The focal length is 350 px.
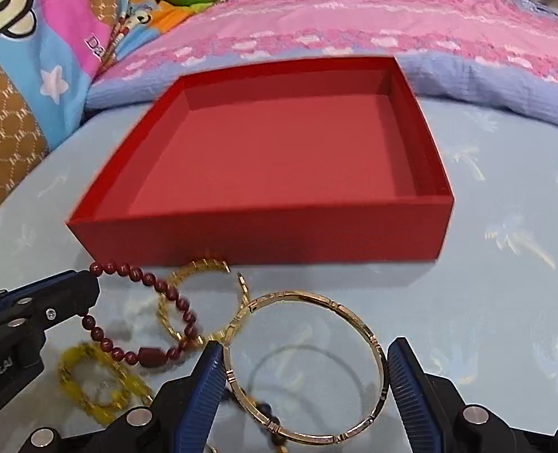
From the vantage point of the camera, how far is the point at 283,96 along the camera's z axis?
370 millimetres

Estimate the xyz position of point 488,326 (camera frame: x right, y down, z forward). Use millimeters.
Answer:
(113, 53, 160)

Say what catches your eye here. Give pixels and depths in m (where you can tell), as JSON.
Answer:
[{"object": "light blue round table", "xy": [532, 334], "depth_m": 0.149}, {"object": "thin gold bangle", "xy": [309, 368]}, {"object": "gold chain bracelet", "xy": [199, 300]}, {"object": "yellow bead bracelet", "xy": [97, 382]}, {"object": "empty red box", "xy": [261, 232], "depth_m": 0.192}]

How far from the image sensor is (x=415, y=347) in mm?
162

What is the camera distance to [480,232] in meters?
0.204

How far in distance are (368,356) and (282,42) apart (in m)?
0.431

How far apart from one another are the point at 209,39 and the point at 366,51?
26.9 cm

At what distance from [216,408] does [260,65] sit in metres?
0.341

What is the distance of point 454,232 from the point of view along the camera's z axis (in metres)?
0.208

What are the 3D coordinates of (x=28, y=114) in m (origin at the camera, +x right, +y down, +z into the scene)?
(-0.338, -0.158, 0.365)

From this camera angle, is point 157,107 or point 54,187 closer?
point 157,107

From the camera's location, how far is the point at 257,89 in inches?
14.46

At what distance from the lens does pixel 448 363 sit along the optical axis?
0.152 m

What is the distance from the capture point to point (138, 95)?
1.471 ft

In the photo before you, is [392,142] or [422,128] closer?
[422,128]

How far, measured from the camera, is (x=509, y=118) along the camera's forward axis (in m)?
0.301

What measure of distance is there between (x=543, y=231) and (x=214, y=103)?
351 mm

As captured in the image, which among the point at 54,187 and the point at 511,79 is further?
the point at 54,187
